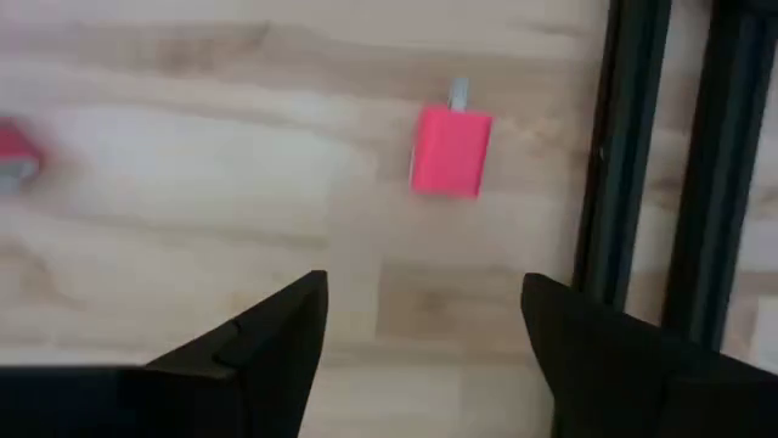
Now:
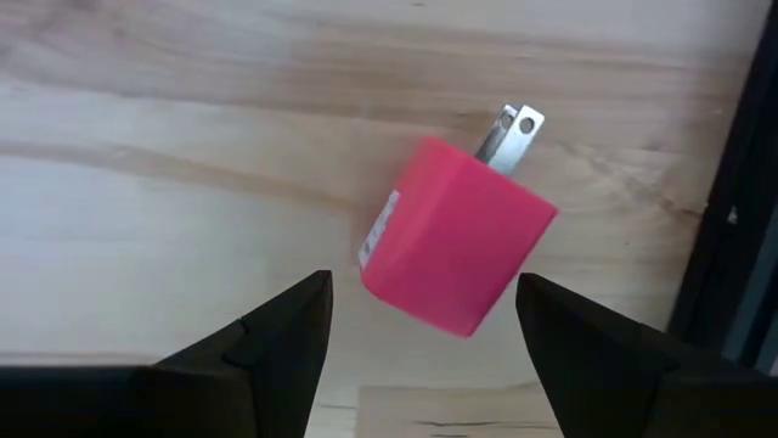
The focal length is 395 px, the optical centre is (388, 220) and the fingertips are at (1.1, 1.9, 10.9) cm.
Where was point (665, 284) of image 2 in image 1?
[573, 200]
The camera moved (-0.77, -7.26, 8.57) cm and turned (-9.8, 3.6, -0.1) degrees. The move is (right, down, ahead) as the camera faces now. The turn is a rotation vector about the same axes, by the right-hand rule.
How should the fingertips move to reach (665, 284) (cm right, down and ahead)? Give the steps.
In image 1: (573, 200)
Lens distortion: small
Without the rotation = (573, 200) rotated by (9.8, -3.6, 0.1) degrees = (547, 133)
Disparity in y = 133 - 284 = -151 px
Pixels from centre = 133 - 220 = -87 px
Depth = (focal length * move down - pixels from centre * move ahead) / disparity = (395 * (-7.26) - (-87) * 8.57) / (-151) = (-2867.7 - (-745.59)) / (-151) = -2122.11 / (-151) = 14.1 cm
Right of the camera = (x - centre x) * depth / focal length = (665 - 388) * 14.1 / 395 = 9.9 cm
Down from the camera = (y - centre y) * depth / focal length = (284 - 220) * 14.1 / 395 = 2.3 cm
From the fingertips = (right, down, depth) - fingertips = (9.9, 2.3, 14.1) - (1.1, 1.9, 10.9) = (8.8, 0.4, 3.2) cm
Between the fingers? no
